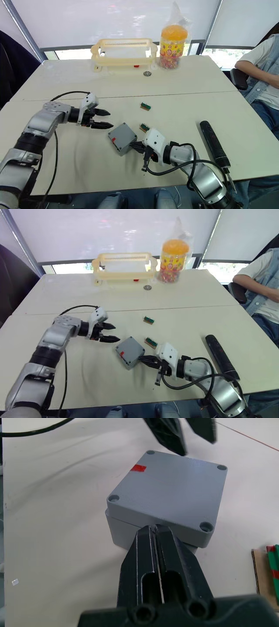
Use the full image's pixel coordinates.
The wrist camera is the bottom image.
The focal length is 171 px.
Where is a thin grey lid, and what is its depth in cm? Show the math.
Location: (173, 483)
Edges: (124, 477), (218, 508)
Span in pixels = sqrt((218 - 124)^2 + (508 - 477)^2) = 99 px
Actual span ≈ 6.8 cm
Distance from the camera = focal length * actual span / span in pixels = 171 * 6.8 / 99 = 11.7 cm
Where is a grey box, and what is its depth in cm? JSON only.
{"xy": [117, 527], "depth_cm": 12.6}
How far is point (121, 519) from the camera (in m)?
0.118
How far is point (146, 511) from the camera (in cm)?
10.3
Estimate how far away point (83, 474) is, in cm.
21.5
